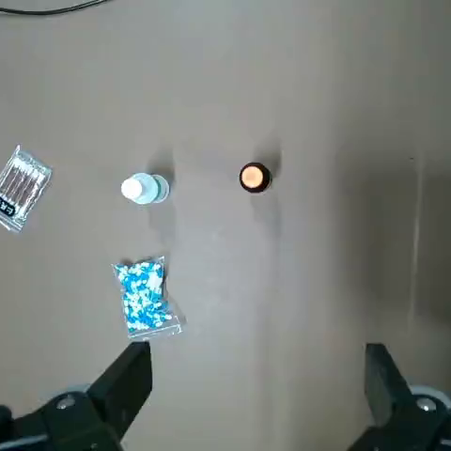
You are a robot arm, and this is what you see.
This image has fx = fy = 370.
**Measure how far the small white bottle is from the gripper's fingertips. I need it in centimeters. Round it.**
42 cm

